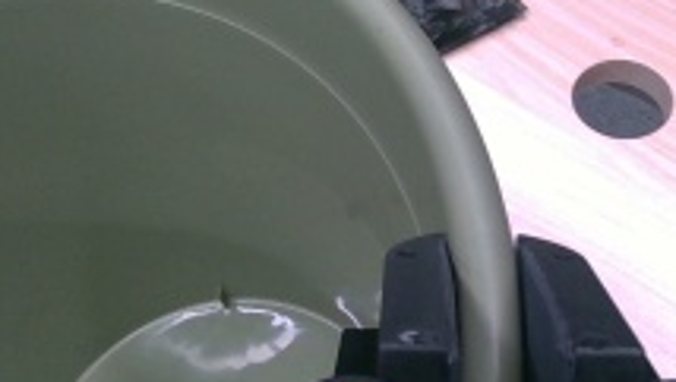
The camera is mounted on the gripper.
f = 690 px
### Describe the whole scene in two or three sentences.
A black two-fingered gripper straddles the rim of a large, round, olive-green container, with one finger inside and one outside. The container has a smooth interior with a shiny reflection near the bottom of the view. Beside it is a pale wooden surface with a round hole, and part of a black object shows at the top edge.

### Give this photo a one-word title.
Grasping

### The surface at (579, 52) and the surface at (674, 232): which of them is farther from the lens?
That's the surface at (579, 52).

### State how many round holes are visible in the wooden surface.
There is one round hole in the wooden surface.

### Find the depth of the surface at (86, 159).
20.8 cm.

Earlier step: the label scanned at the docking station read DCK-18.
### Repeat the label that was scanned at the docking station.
DCK-18

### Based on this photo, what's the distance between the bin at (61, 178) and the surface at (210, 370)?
My estimate is 7.2 cm.

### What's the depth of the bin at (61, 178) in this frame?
20.9 cm from the camera.

